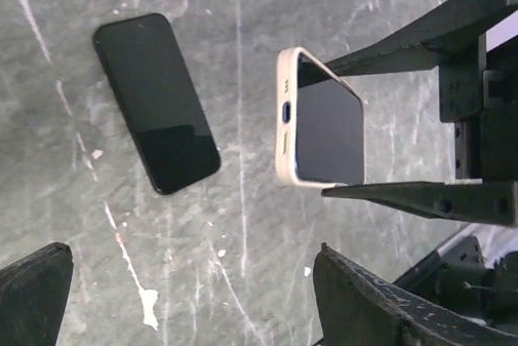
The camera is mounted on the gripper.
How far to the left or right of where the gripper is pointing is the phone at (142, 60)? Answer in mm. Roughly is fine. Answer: 53 left
